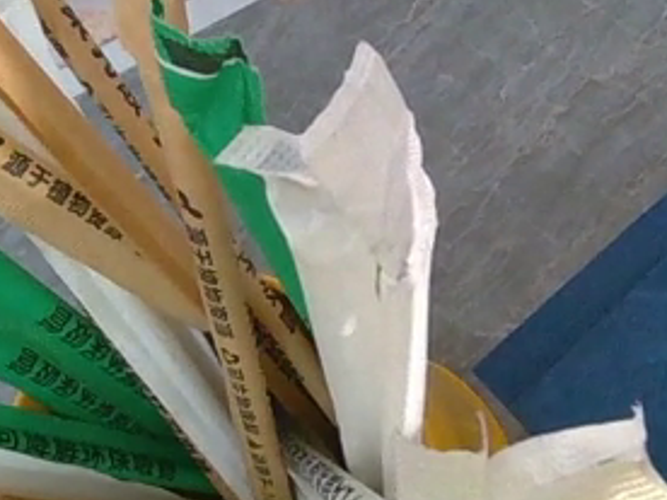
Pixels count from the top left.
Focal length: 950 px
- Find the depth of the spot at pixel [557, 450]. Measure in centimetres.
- 8.5cm
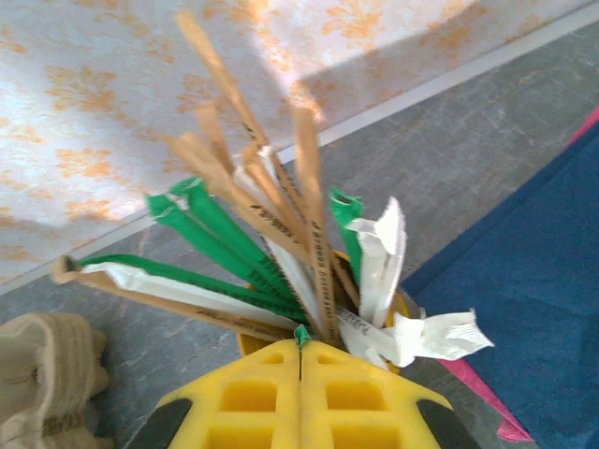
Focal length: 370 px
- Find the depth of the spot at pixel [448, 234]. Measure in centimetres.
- 30.7cm
